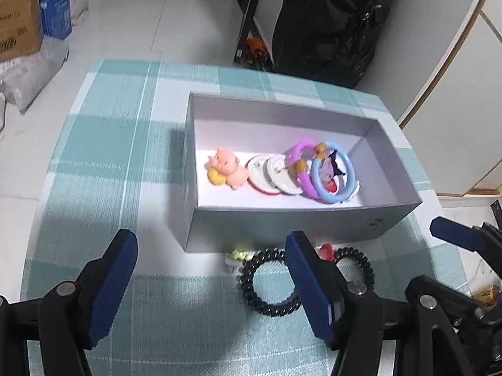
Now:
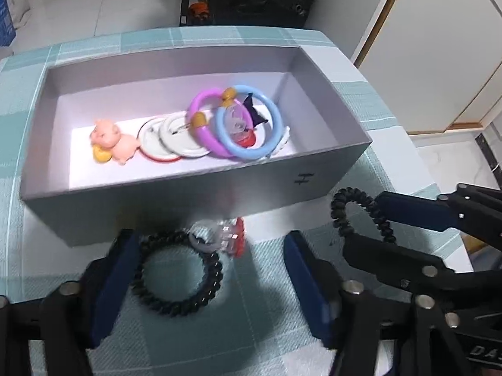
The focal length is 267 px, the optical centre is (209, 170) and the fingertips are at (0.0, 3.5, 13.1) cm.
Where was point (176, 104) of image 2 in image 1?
[276, 147]
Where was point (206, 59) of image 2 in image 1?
[305, 117]
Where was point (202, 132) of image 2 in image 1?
[302, 176]
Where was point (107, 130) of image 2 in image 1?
[231, 159]
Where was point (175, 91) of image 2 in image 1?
[276, 136]
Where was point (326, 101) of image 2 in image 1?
[391, 165]
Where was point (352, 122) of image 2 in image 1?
[409, 185]
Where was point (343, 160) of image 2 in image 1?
[398, 214]
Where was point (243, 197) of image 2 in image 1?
[322, 232]
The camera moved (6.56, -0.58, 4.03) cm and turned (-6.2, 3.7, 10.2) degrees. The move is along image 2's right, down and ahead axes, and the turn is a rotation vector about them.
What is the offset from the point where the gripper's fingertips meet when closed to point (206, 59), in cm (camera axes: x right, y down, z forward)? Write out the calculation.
Match in image 1: (305, 117)
Lens distortion: too large to triangulate
Estimated depth ≈ 16.9 cm
Right of the camera ≈ -0.2 cm
Down from the camera ≈ -7.5 cm
From the fingertips = (right, down, depth) - fingertips = (-0.2, -7.5, 16.9) - (0.0, 3.5, 13.1) = (-0.2, -11.0, 3.8) cm
Would the fingertips close on that exact spot? no
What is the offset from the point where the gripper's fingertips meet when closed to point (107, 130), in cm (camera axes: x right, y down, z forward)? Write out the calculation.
Match in image 1: (231, 159)
Lens distortion: small
Corrected for the turn = (231, 159) rotated by (6.2, -3.7, -10.2) degrees = (209, 128)
Parallax in x = 209 - 107 = 102 px
Pixels from centre = 209 - 209 = 0 px
Depth = (focal length · move right - pixels from centre · move ahead) / parallax = (267 · 6.56 - 0 · 4.03) / 102 = (1751.52 - 0) / 102 = 1751.52 / 102 = 17.2 cm
Right of the camera ≈ -7.0 cm
Down from the camera ≈ -2.7 cm
From the fingertips = (right, down, depth) - fingertips = (-7.0, -2.7, 17.2) - (0.0, 3.5, 13.1) = (-7.0, -6.2, 4.1) cm
Would the fingertips close on that exact spot? no
